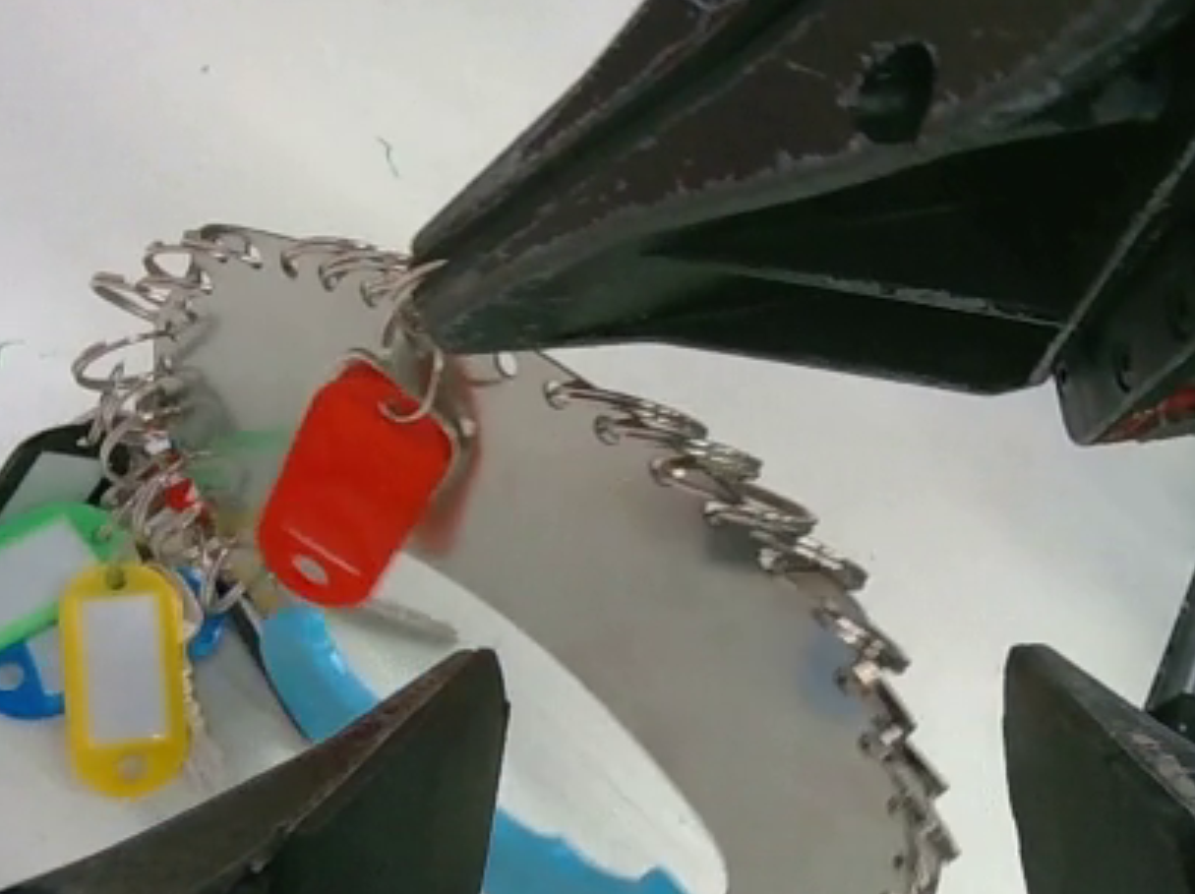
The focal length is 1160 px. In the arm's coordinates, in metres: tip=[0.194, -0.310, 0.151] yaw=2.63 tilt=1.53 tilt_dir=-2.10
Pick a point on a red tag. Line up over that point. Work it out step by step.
Red tag: at (352, 482)
Going straight down, the gripper lands at: (749, 671)
Gap right in the image ≈ -0.053 m
Gap up in the image ≈ 0.033 m
Image right, in the arm's axes = (cos(yaw), sin(yaw)) = (cos(2.63), sin(2.63)) = (-0.872, 0.490)
Image up, in the arm's axes = (-sin(yaw), cos(yaw)) = (-0.490, -0.872)
Move = gap right × image right + gap up × image up = -0.053 × (-0.872, 0.490) + 0.033 × (-0.490, -0.872) = (0.030, -0.055) m
Goal = tip + move = (0.194, -0.310) + (0.030, -0.055) = (0.224, -0.365) m
Length of the move = √(0.030² + (-0.055)²) = 0.063 m
Lined up before moving (within 0.02 m)? 0.063 ≥ 0.02, so no
